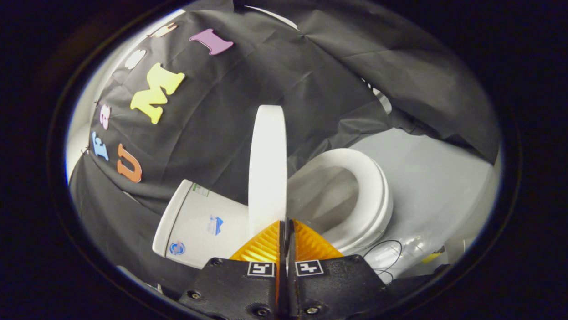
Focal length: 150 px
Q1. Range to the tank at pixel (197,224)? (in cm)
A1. Approx. 36 centimetres.

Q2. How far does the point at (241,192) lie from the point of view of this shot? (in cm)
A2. Approx. 113 centimetres.

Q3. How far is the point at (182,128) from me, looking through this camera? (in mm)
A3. Approx. 754 millimetres.

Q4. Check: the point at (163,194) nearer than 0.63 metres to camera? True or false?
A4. False.

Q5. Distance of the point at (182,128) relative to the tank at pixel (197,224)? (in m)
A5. Approx. 0.72 metres.

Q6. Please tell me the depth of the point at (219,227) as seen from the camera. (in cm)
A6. Approx. 41 centimetres.

